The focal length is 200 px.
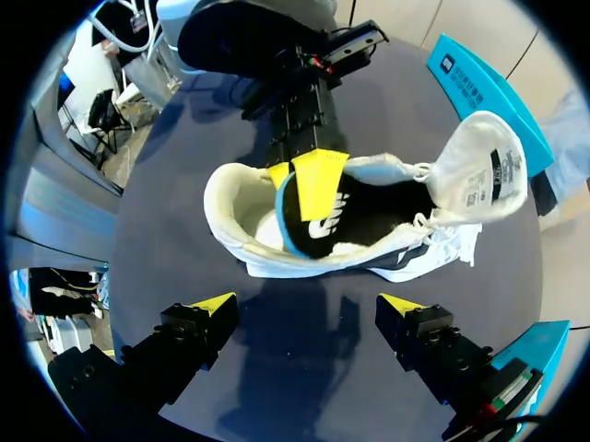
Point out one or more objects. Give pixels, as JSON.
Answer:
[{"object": "blue-edged insole", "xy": [327, 222]}]

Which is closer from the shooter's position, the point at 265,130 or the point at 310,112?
the point at 310,112

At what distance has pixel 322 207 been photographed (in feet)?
0.341

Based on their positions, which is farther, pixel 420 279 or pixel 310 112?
pixel 420 279

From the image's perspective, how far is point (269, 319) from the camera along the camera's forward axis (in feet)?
0.604

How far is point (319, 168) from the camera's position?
9.5 cm

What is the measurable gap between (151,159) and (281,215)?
0.292 m

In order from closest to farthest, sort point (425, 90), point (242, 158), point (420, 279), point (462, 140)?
point (462, 140) < point (420, 279) < point (242, 158) < point (425, 90)

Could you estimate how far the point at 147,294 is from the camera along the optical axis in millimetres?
179

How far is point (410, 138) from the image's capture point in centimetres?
25.3

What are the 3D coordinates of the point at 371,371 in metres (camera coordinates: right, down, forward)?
(0.074, 0.169, 0.170)

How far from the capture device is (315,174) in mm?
96

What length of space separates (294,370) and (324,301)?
3.50 inches

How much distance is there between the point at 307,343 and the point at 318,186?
0.165 m

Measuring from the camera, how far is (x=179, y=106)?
0.259m

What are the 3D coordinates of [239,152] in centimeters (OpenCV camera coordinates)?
(-9.1, -9.8, 23.2)

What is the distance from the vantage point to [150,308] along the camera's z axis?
0.174 metres

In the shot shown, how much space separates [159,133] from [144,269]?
0.235 m
